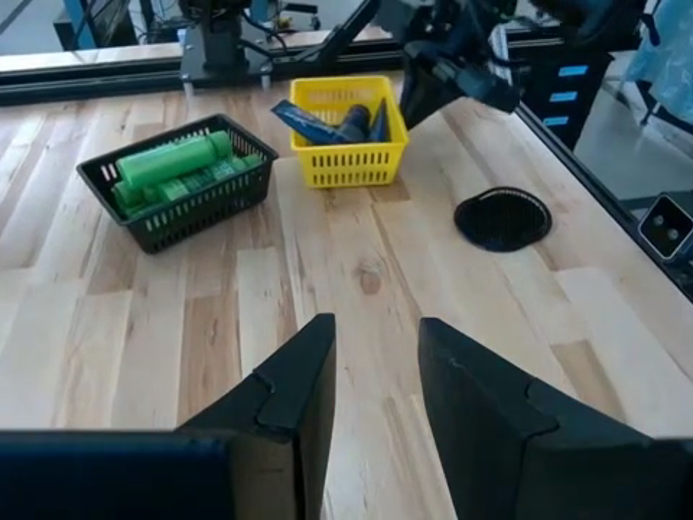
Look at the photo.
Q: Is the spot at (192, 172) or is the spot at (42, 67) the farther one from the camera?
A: the spot at (42, 67)
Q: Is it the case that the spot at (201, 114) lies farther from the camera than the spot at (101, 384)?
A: yes
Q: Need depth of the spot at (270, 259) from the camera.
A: 41.5 cm
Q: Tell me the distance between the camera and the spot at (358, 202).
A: 47.1 cm
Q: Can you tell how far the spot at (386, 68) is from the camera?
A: 69.5 cm
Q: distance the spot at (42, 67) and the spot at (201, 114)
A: 28.9 cm
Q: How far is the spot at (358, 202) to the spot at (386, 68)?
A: 32.2 cm
